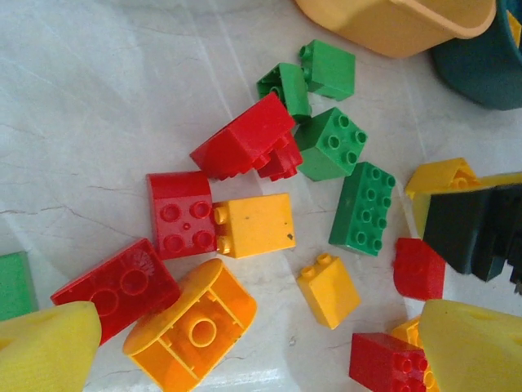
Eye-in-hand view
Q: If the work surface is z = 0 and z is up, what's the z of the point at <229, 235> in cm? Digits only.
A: 2.8
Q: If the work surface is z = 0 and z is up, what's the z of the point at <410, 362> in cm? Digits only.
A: 4.1
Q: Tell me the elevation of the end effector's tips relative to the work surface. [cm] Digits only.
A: 10.5
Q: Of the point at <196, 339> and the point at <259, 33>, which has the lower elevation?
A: point at <259, 33>
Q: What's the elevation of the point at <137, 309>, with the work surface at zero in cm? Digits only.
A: 2.3
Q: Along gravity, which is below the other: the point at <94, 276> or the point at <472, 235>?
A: point at <94, 276>
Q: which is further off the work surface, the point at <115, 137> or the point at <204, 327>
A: point at <204, 327>
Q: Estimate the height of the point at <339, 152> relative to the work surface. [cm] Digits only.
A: 3.8
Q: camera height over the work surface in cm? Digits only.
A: 19.0
